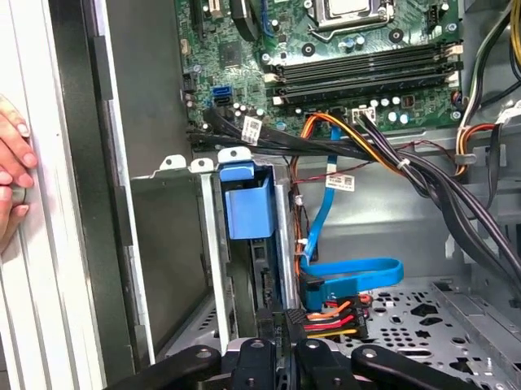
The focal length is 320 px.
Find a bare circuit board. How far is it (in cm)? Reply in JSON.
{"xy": [389, 67], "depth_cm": 27.2}
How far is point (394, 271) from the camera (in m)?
0.167
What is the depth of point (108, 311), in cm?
17.0
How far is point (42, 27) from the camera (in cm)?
35.4
